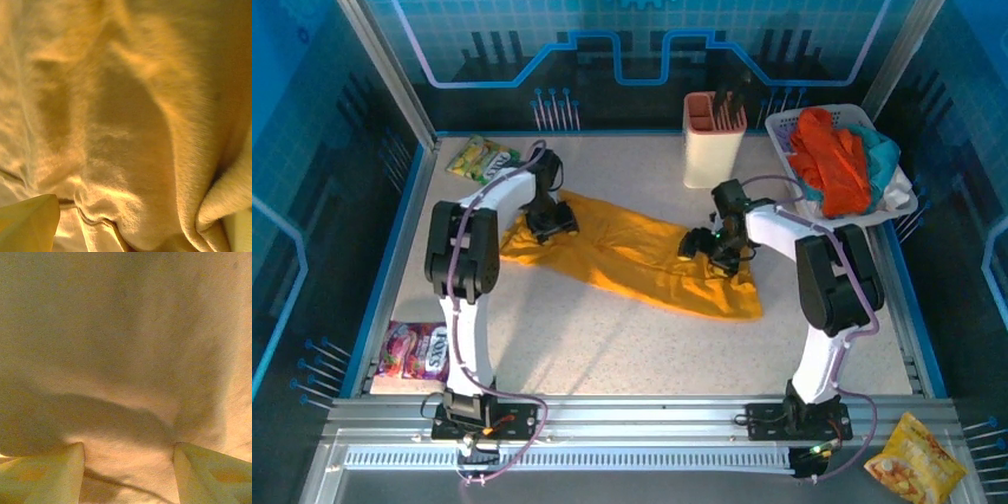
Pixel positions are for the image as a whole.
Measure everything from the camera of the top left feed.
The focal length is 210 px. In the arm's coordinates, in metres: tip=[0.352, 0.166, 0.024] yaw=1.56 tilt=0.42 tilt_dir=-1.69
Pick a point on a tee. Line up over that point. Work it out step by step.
Tee: pixel (125, 131)
Going straight down, the gripper lands at: (145, 195)
Gap right in the picture ≈ -0.012 m
Gap up in the picture ≈ 0.030 m
Picture right, in the arm's axes = (cos(yaw), sin(yaw)) = (cos(1.56), sin(1.56)) = (0.011, 1.000)
Picture up, in the arm's axes = (-sin(yaw), cos(yaw)) = (-1.000, 0.011)
Move = gap right * picture right + gap up * picture up = -0.012 * (0.011, 1.000) + 0.030 * (-1.000, 0.011) = (-0.030, -0.012) m
New position = tip + move = (0.352, 0.166) + (-0.030, -0.012) = (0.322, 0.154) m
Distance to move = sqrt((-0.030)^2 + (-0.012)^2) = 0.032 m
Lined up to begin with (within 0.02 m)? 0.032 >= 0.02, so no
